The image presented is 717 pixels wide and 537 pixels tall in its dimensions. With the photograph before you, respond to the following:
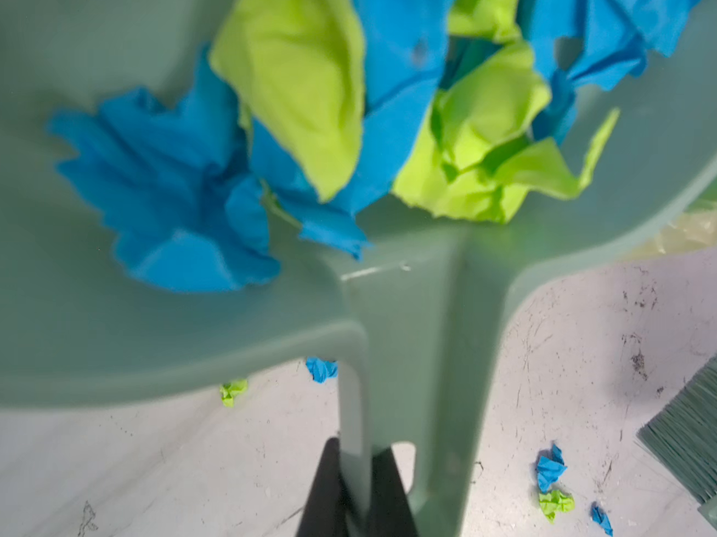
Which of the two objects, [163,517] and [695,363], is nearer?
[163,517]

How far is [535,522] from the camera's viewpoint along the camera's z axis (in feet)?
1.260

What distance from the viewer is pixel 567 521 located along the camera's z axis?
387 mm

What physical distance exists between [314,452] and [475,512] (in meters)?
0.171

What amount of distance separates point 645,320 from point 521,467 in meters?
0.206

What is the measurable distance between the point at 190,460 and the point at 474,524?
286 mm

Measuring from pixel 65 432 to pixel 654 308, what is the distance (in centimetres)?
62.3

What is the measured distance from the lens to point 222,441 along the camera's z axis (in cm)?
36.8

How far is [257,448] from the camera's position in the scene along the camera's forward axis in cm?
37.0

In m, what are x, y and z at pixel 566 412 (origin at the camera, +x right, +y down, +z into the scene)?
(0.220, 0.142, 0.397)

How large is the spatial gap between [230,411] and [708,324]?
52.9cm

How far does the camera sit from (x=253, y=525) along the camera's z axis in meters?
0.364

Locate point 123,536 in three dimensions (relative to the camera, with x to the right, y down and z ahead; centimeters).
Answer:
(-21.9, 23.3, 35.5)

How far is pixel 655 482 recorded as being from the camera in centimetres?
39.8

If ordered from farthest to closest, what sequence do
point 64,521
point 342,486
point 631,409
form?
point 631,409 → point 64,521 → point 342,486

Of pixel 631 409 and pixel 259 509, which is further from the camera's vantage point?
pixel 631 409

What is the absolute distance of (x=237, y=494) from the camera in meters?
0.365

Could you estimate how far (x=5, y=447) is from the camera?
35.4 cm

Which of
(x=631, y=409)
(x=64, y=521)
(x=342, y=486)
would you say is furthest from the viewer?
(x=631, y=409)

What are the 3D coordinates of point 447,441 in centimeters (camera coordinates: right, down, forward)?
(1.9, 3.5, 8.3)

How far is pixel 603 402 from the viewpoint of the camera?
0.402 metres

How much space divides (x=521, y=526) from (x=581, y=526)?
6.3 cm

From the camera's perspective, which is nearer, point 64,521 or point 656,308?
point 64,521
